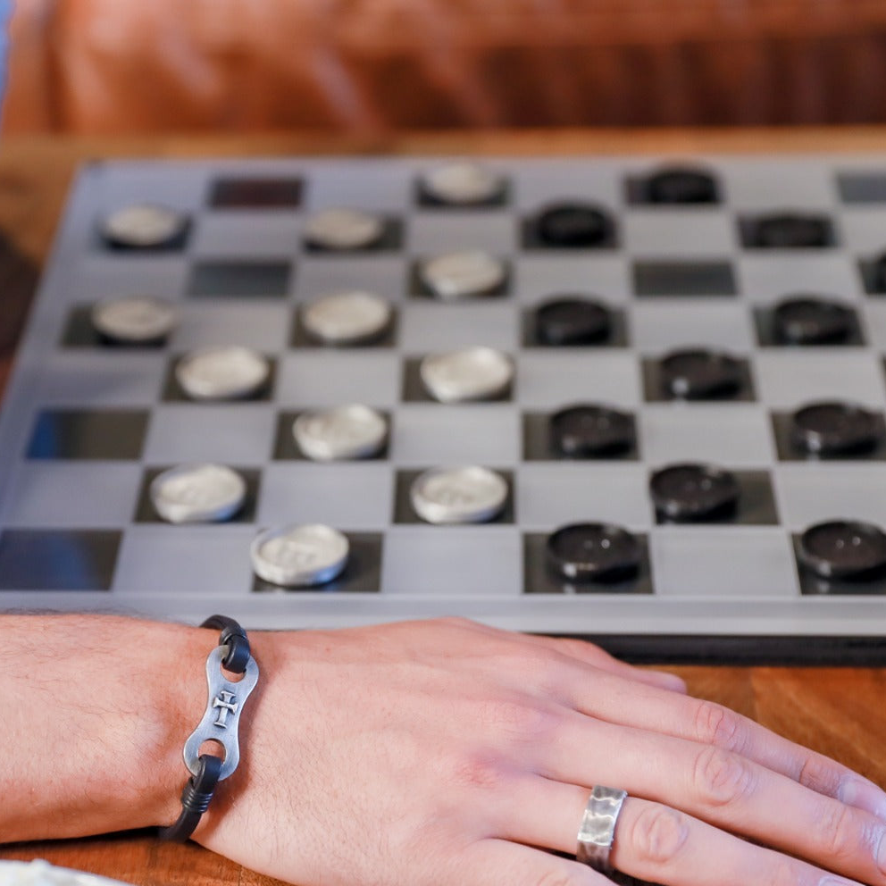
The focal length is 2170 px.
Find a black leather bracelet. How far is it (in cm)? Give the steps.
Location: (214, 725)
Endpoints: (187, 840), (240, 627)
Size in pixels = √((240 - 187)² + (840 - 627)²) = 219 px
Actual size ≈ 6.1 cm
Distance from the camera = focal length · actual size / size in pixels = 2170 · 6.1 / 219 = 60.4 cm
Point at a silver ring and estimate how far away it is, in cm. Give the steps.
Location: (599, 827)
Endpoints: (590, 866), (606, 787)
Size in pixels = √((606 - 590)² + (866 - 787)²) = 81 px
Actual size ≈ 2.2 cm
Distance from the camera = focal length · actual size / size in pixels = 2170 · 2.2 / 81 = 58.9 cm
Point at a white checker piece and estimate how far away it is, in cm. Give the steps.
Location: (197, 493)
Endpoints: (149, 495), (246, 488)
Size in pixels = √((246 - 149)² + (495 - 488)²) = 97 px
Actual size ≈ 3.3 cm
Distance from the camera = focal length · actual size / size in pixels = 2170 · 3.3 / 97 = 73.8 cm
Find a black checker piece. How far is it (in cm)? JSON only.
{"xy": [846, 550], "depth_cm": 69.5}
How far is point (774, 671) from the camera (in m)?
0.67
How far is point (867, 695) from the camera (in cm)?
65.8
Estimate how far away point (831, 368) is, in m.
0.79
